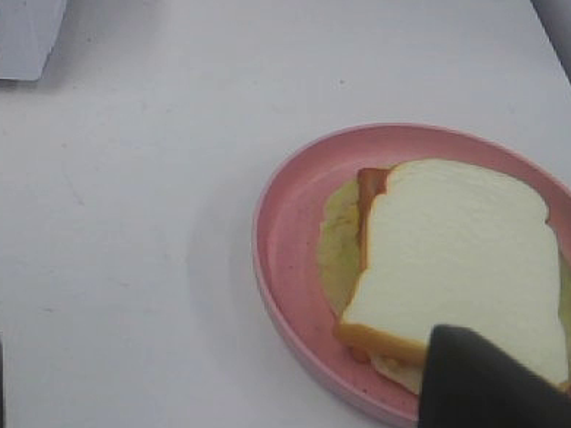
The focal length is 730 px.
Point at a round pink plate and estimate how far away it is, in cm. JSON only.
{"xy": [273, 284], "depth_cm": 42.3}
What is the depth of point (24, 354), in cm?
39.6
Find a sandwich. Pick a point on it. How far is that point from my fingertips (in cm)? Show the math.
Where the fingertips would meet: at (214, 380), depth ≈ 12.0 cm
Sandwich: at (463, 257), depth ≈ 38.8 cm
Forward = object depth - fingertip depth = 38.8 - 12.0 = 26.8 cm
Right of the fingertips ≈ 13.3 cm
Down from the fingertips ≈ 0.4 cm
Straight-line distance = sqrt(forward^2 + right^2 + down^2) = sqrt(26.8^2 + 13.3^2 + 0.4^2) = 29.9 cm
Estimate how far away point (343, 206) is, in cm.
44.2
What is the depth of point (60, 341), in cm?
40.1
